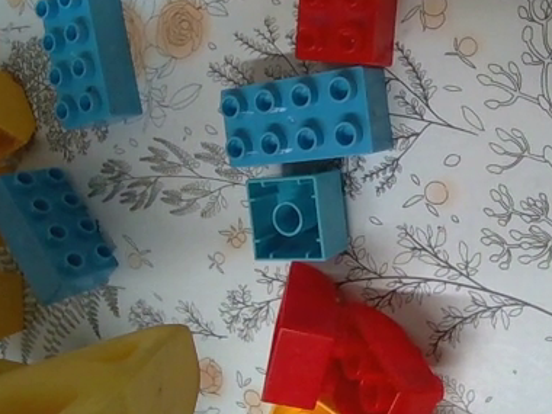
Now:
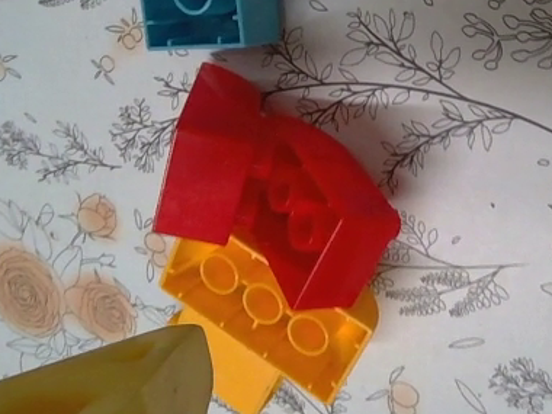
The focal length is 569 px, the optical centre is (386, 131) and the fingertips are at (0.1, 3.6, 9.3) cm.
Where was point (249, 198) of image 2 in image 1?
[330, 372]
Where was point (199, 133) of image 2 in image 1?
[294, 327]
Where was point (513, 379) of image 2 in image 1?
out of view
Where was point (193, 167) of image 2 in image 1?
[290, 352]
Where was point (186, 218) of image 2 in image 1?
[285, 390]
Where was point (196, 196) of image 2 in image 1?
[292, 373]
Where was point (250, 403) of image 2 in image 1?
out of view
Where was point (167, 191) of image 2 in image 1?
[271, 370]
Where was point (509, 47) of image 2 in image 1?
[516, 253]
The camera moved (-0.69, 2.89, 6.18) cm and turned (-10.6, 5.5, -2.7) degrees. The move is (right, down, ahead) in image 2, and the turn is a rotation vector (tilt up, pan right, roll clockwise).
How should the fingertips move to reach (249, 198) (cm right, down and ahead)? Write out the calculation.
In image 1: (330, 372)
Lens distortion: small
Without the rotation = (330, 372) rotated by (10.6, -5.5, 2.7) degrees = (270, 254)
Parallax in y = 254 − 198 = 56 px
Pixels from centre = 254 − 131 = 123 px
Depth = (focal length × move down − pixels from centre × move ahead) ÷ parallax = (569 × 2.89 − 123 × 6.18) ÷ 56 = (1644.41 − 760.14) ÷ 56 = 884.27 ÷ 56 = 15.8 cm
Right of the camera = (x − centre x) × depth ÷ focal length = (249 − 386) × 15.8 ÷ 569 = -3.8 cm
Down from the camera = (y − centre y) × depth ÷ focal length = (198 − 131) × 15.8 ÷ 569 = 1.9 cm
Offset = (right, down, depth) − fingertips = (-3.8, 1.9, 15.8) − (0.1, 3.6, 9.3) = (-3.9, -1.7, 6.5) cm
Is that point where the fingertips would close? no
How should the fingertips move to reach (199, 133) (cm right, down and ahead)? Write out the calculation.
In image 1: (294, 327)
Lens distortion: small
Without the rotation = (294, 327) rotated by (10.6, -5.5, 2.7) degrees = (236, 212)
Parallax in y = 212 − 133 = 79 px
Pixels from centre = 212 − 131 = 81 px
Depth = (focal length × move down − pixels from centre × move ahead) ÷ parallax = (569 × 2.89 − 81 × 6.18) ÷ 79 = (1644.41 − 500.58) ÷ 79 = 1143.83 ÷ 79 = 14.5 cm
Right of the camera = (x − centre x) × depth ÷ focal length = (199 − 386) × 14.5 ÷ 569 = -4.8 cm
Down from the camera = (y − centre y) × depth ÷ focal length = (133 − 131) × 14.5 ÷ 569 = 0.1 cm
Offset = (right, down, depth) − fingertips = (-4.8, 0.1, 14.5) − (0.1, 3.6, 9.3) = (-4.9, -3.5, 5.2) cm
Is that point where the fingertips would close? no
